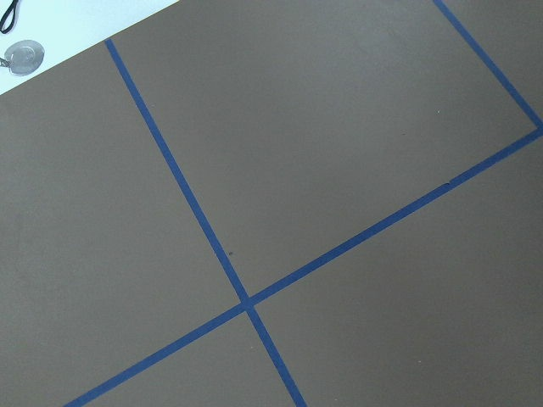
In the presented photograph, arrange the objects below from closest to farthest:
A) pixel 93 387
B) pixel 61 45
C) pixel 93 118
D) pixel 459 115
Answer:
pixel 93 387 → pixel 459 115 → pixel 93 118 → pixel 61 45

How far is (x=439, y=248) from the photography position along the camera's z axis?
441 millimetres

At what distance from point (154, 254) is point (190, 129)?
161mm

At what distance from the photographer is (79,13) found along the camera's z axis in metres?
0.680

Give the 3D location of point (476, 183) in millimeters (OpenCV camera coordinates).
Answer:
(237, -25, 456)

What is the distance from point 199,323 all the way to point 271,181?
7.22 inches

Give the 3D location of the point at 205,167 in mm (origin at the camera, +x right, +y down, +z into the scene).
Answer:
(-81, -46, 483)

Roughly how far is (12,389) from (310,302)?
0.346 m

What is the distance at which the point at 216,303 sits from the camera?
1.455 feet

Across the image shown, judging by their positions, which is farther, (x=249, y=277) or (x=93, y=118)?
(x=93, y=118)

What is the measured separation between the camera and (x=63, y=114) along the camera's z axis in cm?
51.2

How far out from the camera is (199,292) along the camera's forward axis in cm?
44.8

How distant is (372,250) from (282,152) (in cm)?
15.8

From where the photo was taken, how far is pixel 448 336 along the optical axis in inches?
16.52

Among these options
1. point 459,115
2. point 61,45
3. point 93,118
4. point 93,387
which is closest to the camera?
point 93,387

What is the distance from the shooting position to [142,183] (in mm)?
483

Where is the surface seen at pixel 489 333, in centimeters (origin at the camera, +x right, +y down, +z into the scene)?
(23.2, 13.7, 41.8)

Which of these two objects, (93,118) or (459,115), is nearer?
(459,115)

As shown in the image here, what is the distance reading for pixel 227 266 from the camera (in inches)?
17.81

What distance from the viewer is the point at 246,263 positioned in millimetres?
452

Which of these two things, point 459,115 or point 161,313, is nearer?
point 161,313

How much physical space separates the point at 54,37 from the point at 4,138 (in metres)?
0.258

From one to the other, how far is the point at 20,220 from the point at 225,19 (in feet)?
1.202
